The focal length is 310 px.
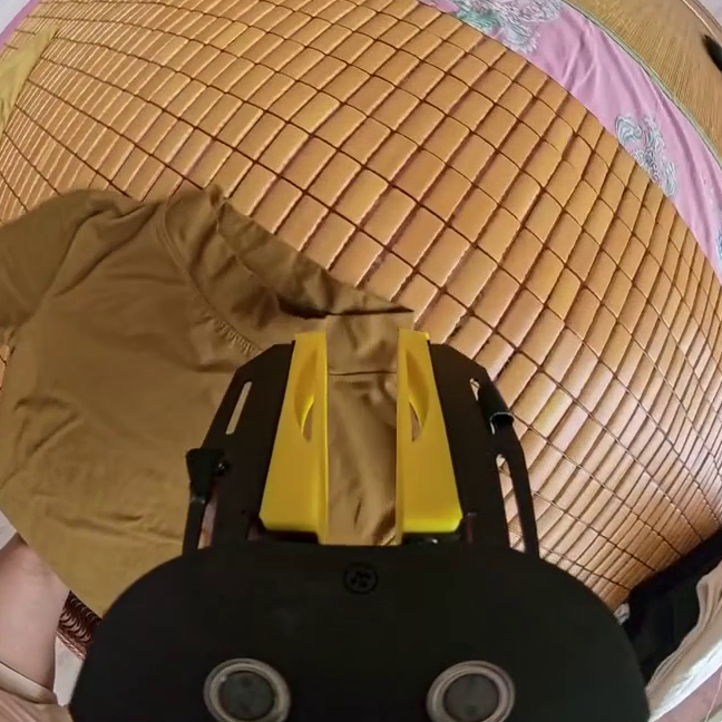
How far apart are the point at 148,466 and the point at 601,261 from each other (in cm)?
43.1

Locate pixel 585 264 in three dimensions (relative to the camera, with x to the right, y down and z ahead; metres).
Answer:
(0.185, -0.076, 0.209)

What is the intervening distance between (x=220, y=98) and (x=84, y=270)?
0.194m

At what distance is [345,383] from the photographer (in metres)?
0.223

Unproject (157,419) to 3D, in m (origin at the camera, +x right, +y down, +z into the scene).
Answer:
(-0.170, 0.052, 0.230)

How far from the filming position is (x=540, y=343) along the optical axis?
0.218 meters

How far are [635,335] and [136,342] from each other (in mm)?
434

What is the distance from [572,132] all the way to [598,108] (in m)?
0.062

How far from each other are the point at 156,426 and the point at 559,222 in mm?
374

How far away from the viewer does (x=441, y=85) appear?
7.43 inches

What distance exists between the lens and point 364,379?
222mm

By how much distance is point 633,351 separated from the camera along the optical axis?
21.9cm

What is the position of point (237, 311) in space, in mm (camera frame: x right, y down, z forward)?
(-90, -35, 215)

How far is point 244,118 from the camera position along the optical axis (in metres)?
0.194

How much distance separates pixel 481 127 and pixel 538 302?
0.483 feet

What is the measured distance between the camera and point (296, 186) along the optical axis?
0.666ft

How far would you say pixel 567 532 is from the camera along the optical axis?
0.244m

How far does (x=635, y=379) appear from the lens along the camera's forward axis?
222 millimetres
